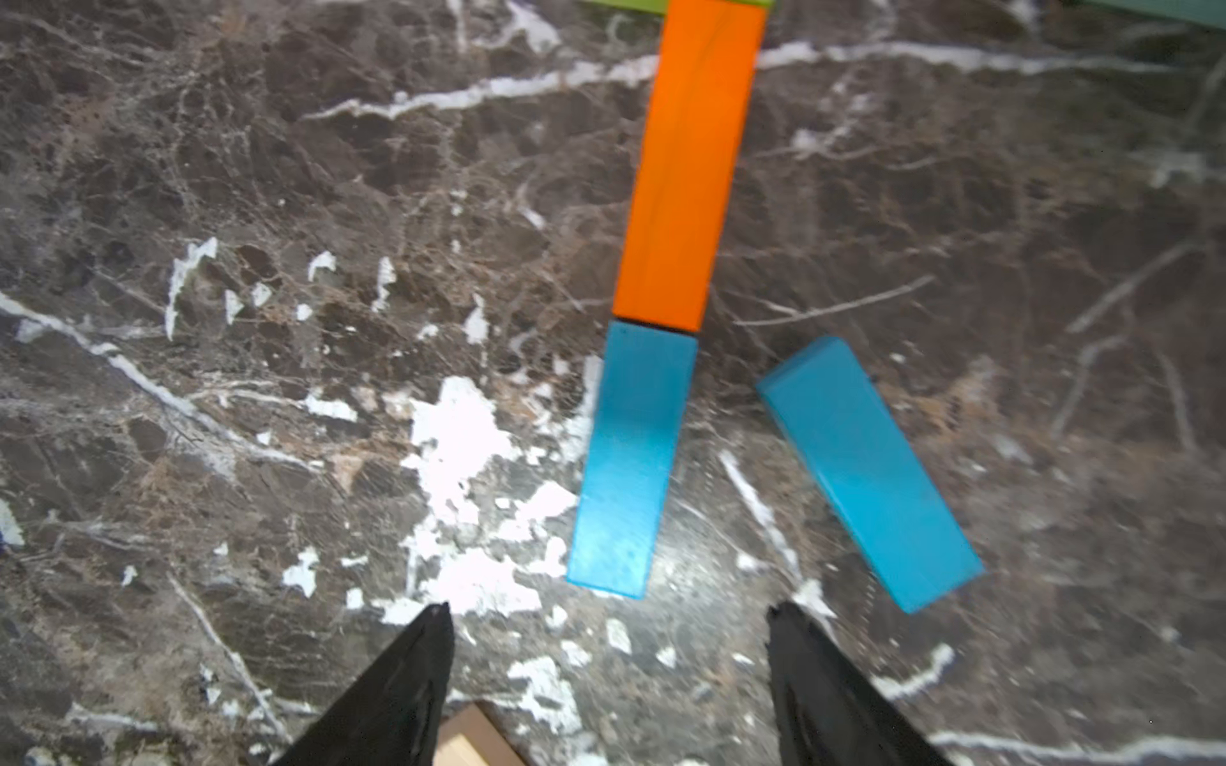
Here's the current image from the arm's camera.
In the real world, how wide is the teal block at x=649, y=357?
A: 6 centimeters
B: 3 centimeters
B
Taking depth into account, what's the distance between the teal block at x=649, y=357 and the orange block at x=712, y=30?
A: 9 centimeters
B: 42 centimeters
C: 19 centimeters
A
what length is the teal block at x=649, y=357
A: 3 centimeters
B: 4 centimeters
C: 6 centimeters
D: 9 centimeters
D
